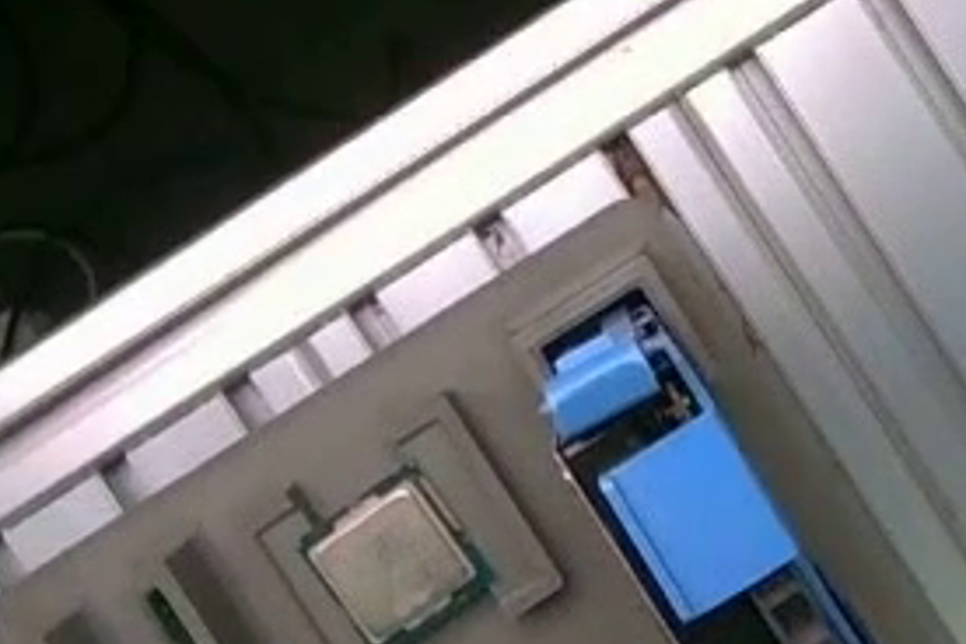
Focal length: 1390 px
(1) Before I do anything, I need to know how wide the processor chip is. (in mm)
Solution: about 34 mm
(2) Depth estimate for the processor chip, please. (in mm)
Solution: about 349 mm
